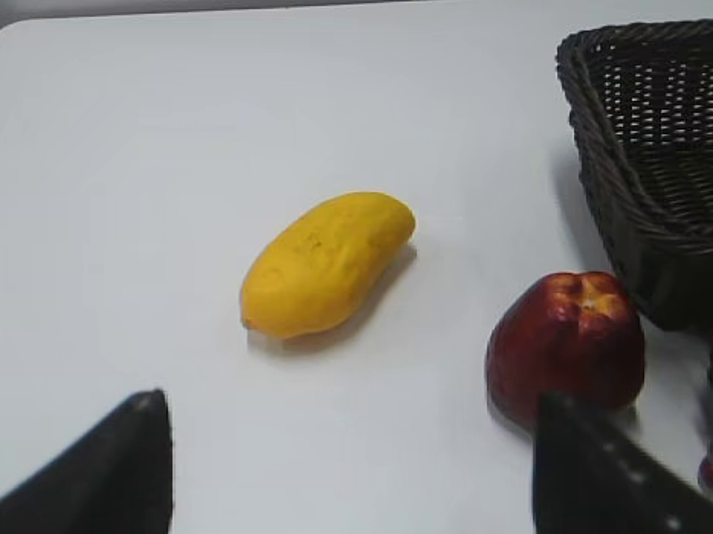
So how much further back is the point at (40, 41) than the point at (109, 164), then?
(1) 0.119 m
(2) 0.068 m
(1) 0.119 m
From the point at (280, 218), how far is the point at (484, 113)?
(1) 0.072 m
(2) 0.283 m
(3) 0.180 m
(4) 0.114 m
(3) 0.180 m
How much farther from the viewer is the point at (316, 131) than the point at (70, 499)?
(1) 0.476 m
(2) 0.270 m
(1) 0.476 m
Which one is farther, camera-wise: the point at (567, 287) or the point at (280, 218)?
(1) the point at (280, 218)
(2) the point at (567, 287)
(1) the point at (280, 218)
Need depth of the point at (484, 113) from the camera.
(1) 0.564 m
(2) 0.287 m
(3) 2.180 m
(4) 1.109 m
(1) 0.564 m
